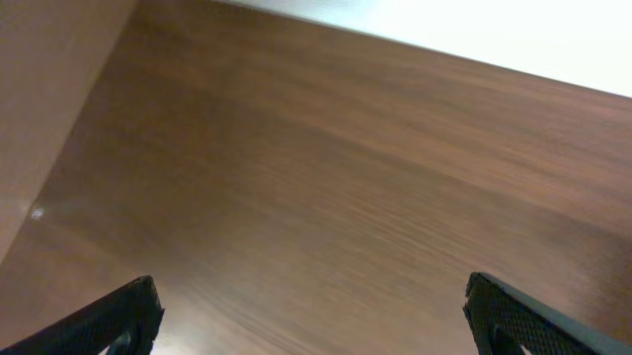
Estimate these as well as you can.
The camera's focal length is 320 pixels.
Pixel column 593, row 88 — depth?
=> 36.3 cm.
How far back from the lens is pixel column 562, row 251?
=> 33.5 cm.
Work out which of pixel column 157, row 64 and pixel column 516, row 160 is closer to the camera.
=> Pixel column 516, row 160.
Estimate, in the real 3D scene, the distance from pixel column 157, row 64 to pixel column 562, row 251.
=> 60.9 cm.
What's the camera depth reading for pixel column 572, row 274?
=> 32.9 cm.
